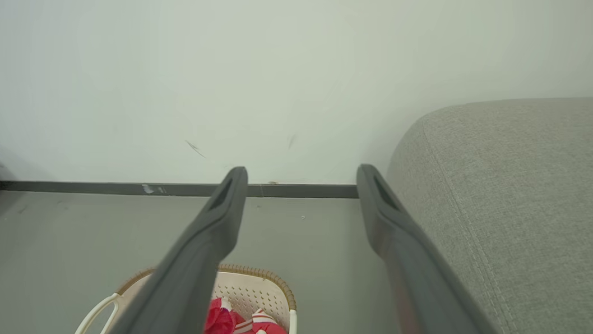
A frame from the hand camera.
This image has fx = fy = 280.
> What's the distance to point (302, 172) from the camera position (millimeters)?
683 millimeters.
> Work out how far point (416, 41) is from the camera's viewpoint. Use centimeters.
Its depth is about 46.0 centimeters.
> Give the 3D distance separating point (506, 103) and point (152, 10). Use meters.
Looks like 0.581 meters.
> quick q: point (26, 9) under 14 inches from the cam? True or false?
false
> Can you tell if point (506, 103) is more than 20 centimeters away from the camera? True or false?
true
